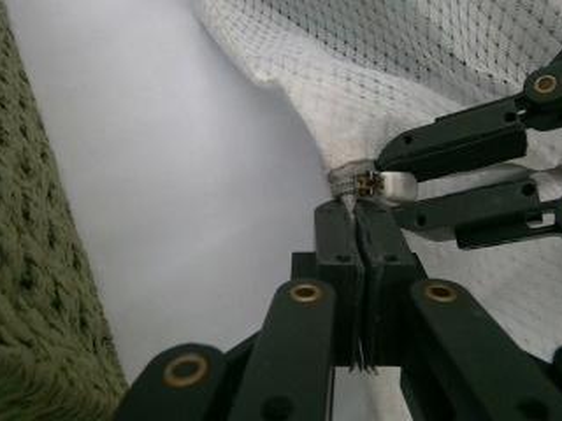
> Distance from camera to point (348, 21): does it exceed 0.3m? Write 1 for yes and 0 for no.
0
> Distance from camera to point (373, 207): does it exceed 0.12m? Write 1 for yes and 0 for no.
0
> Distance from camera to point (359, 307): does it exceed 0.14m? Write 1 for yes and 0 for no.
0
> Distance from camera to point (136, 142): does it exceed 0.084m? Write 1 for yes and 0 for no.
1
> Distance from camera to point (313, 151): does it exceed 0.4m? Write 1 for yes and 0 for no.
0
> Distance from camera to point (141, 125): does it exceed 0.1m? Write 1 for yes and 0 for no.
1
